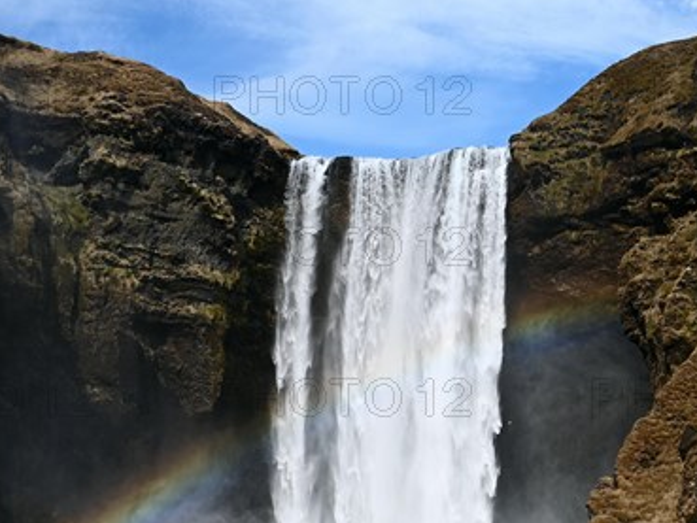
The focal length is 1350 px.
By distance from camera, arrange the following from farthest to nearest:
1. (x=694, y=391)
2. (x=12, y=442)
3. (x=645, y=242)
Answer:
(x=12, y=442) → (x=645, y=242) → (x=694, y=391)

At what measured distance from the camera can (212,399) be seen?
257ft

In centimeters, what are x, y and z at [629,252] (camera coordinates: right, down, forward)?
(1366, -46, 6501)

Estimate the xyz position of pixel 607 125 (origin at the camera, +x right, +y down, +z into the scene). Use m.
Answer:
(14.28, -7.51, 74.12)

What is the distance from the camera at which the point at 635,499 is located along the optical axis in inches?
1993

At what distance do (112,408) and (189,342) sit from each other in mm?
5810

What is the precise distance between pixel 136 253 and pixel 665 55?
3241cm

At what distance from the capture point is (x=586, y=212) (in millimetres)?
71486

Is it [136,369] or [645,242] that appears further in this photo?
[136,369]

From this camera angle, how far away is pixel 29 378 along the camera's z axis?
252 feet

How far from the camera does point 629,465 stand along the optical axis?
51.4 m

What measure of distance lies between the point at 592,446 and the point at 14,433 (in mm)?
32273

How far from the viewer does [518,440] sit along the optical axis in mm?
73406

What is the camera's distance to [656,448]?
51.1m

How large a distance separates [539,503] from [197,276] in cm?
2392

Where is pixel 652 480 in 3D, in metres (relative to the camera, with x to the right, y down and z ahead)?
(11.58, 8.34, 50.74)

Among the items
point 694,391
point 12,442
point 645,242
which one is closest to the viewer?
point 694,391

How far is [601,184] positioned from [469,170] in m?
9.59

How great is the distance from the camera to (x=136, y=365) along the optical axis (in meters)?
78.4

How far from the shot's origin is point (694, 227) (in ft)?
200

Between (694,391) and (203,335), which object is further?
(203,335)

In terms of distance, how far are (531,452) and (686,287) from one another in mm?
18764

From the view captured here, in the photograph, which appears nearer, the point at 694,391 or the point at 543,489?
the point at 694,391
